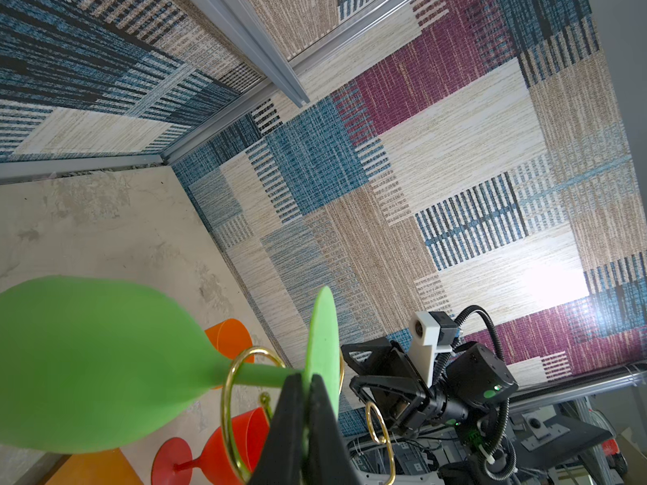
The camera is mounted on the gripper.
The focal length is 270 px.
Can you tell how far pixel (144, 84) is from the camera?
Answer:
39 centimetres from the camera.
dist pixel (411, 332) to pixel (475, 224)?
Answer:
approx 43 centimetres
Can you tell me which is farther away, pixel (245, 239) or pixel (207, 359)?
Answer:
The more distant is pixel (245, 239).
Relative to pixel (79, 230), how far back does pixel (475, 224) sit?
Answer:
Depth difference is 29 centimetres.
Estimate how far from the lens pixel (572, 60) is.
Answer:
Pixel (572, 60) sits about 58 centimetres away.
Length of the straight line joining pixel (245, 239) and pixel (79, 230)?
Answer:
approx 40 centimetres
